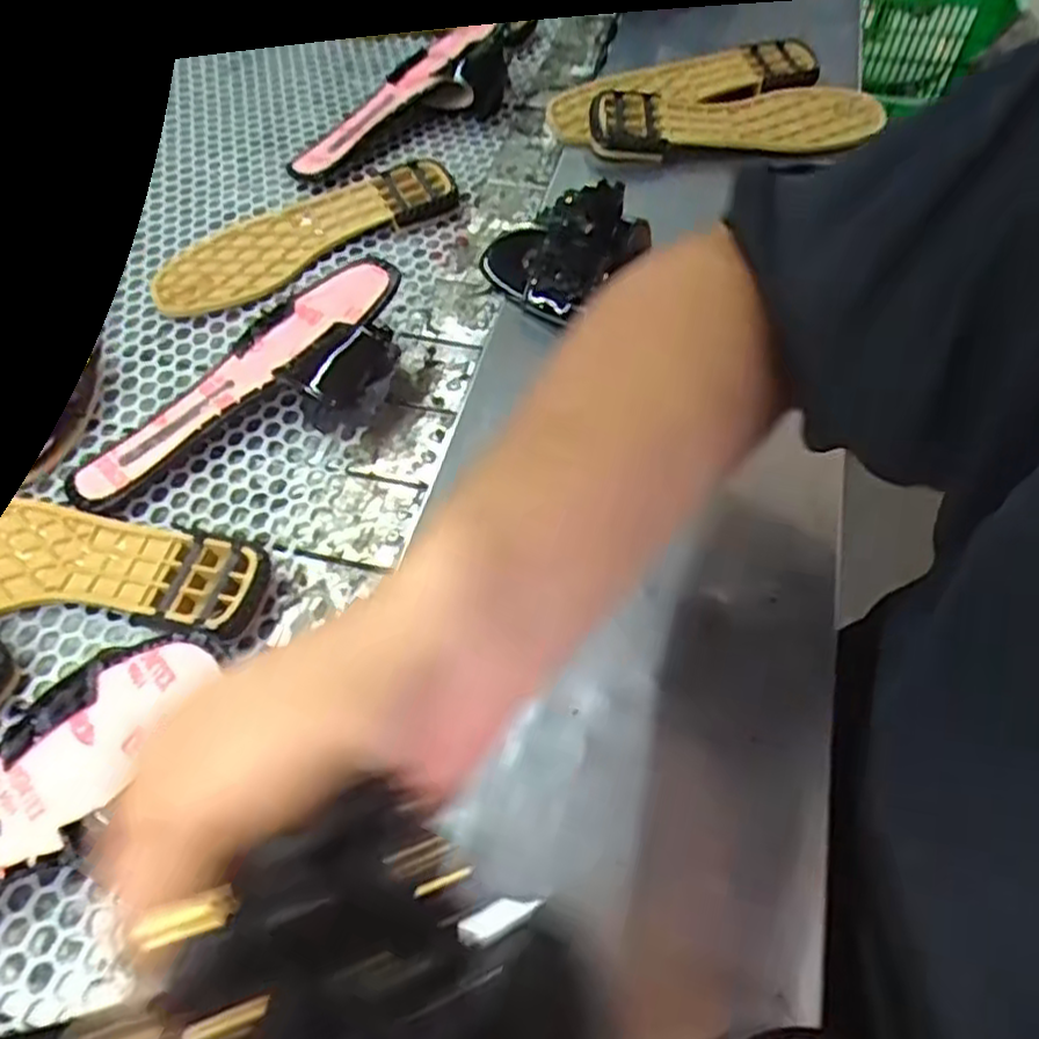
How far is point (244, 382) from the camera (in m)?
0.521
